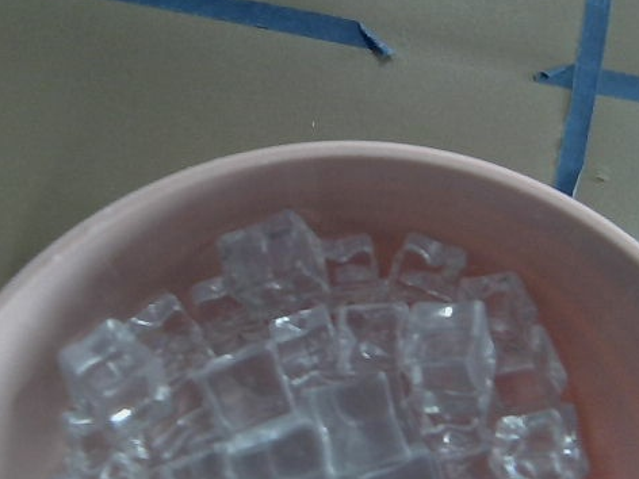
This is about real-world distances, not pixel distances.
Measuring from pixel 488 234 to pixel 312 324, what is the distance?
0.054 meters

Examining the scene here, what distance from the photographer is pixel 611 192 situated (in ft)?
0.799

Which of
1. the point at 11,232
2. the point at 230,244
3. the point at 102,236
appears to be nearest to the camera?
the point at 102,236

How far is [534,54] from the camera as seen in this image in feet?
0.809

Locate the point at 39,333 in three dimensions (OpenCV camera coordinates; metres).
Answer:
(-0.068, 0.023, 0.149)

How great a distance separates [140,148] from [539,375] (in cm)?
16.1

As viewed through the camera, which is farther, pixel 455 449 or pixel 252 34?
pixel 252 34

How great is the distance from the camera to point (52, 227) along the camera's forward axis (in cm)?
23.3

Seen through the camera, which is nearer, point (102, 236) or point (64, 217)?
point (102, 236)

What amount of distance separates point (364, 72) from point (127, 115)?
0.092 m

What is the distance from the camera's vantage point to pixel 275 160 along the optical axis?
5.60 inches

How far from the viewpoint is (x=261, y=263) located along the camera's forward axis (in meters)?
0.175

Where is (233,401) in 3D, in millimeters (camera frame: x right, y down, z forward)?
(-24, 45, 172)

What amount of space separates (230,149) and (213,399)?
0.103 m

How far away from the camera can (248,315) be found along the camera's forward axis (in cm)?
17.8

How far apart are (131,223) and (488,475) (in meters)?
0.118

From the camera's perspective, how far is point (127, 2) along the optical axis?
0.790 feet

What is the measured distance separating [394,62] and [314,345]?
0.122 m

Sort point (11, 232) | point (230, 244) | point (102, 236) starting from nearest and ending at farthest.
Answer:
1. point (102, 236)
2. point (230, 244)
3. point (11, 232)

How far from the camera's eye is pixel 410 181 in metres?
0.152

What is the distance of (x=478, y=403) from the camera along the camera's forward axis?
0.172 m

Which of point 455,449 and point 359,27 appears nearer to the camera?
point 455,449

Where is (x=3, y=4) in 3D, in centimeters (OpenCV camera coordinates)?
(-12.0, -8.9, 23.8)
